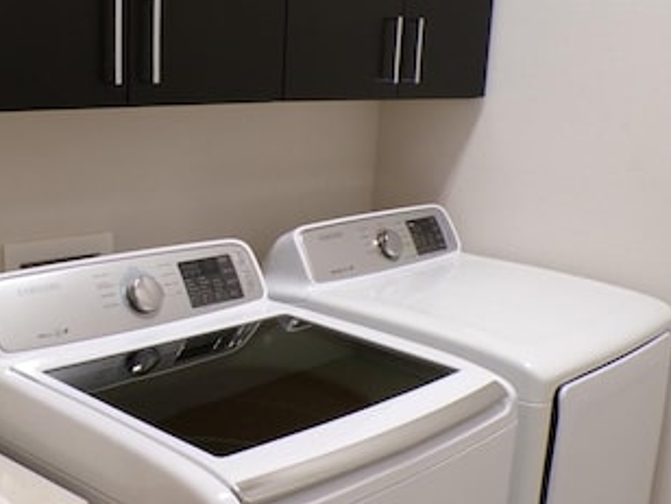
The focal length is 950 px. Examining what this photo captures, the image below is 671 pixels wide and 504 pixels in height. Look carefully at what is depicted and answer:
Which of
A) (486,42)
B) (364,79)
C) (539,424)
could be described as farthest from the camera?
(486,42)

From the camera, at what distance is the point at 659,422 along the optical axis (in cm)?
210

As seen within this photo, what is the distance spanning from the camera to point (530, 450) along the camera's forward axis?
1625 millimetres

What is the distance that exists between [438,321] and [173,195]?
0.66 meters

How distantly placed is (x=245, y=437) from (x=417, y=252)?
1128 mm

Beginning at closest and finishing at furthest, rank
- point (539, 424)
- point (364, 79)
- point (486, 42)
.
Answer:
point (539, 424) → point (364, 79) → point (486, 42)

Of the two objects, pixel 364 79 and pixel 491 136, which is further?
pixel 491 136

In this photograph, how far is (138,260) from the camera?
169 centimetres

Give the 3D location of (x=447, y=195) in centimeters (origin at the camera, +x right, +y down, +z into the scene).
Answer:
(28, -14, 252)

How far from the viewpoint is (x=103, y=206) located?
6.28 feet

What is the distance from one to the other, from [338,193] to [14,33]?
1307mm

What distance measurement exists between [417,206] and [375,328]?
74 centimetres

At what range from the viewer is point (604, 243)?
2.26 meters

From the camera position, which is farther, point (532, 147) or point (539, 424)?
point (532, 147)

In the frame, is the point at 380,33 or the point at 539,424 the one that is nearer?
the point at 539,424

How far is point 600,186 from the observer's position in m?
2.25

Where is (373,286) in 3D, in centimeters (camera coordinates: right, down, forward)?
(8, 8, 205)

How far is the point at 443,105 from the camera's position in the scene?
2479mm

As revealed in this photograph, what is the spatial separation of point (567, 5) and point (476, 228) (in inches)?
22.0

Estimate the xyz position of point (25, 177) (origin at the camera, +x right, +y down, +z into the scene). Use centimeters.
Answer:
(-59, -14, 176)

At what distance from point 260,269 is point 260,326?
0.30 meters

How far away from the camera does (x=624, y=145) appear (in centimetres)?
220

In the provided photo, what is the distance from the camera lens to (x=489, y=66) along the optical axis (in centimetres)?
238
